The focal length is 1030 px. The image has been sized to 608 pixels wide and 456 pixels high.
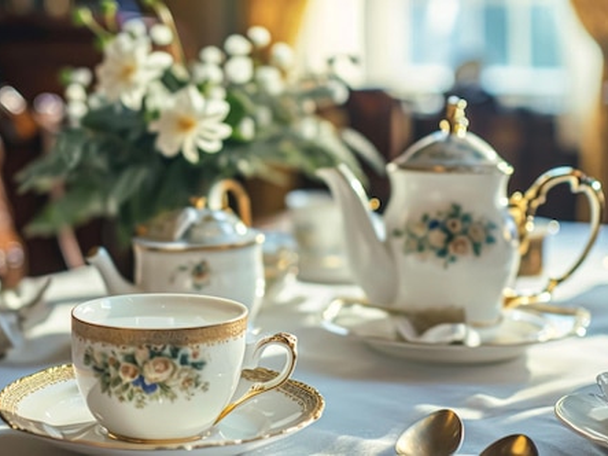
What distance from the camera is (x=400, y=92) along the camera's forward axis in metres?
4.98

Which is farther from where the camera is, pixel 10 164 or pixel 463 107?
pixel 10 164

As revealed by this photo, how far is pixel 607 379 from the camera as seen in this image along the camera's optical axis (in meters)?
0.78

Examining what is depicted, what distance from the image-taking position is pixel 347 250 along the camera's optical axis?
1057mm

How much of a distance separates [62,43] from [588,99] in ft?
7.51

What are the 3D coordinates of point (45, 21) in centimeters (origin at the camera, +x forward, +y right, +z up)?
(385, -98, 78)

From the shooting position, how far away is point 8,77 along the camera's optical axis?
12.6 feet

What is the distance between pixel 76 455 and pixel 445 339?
0.39 metres

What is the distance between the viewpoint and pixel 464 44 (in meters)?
5.09

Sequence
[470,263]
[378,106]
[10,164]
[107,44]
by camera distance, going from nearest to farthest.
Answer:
[470,263], [107,44], [378,106], [10,164]

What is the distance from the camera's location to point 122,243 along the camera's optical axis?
129cm

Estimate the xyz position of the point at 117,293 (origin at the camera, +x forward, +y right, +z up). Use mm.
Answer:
(1021, -187, -65)

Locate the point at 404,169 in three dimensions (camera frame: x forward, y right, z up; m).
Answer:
(1.02, 0.10, 0.06)

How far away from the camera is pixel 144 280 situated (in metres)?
1.02

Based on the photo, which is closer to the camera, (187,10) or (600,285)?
(600,285)

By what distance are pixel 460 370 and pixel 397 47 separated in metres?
4.51

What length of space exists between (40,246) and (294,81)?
2.26 meters

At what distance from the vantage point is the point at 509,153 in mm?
4564

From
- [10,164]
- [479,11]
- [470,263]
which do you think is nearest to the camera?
[470,263]

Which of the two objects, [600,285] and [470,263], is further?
[600,285]

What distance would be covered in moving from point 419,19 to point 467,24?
0.27 m

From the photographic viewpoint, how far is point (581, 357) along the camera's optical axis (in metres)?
1.02

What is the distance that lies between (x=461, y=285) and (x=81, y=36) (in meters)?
3.11
